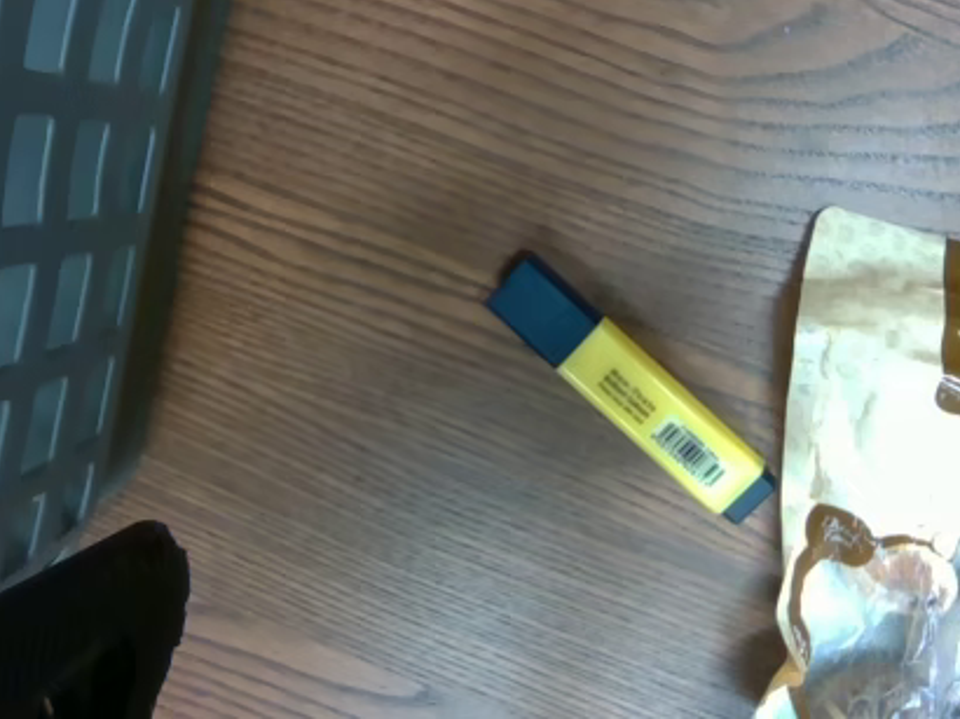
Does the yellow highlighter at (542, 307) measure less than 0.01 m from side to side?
no
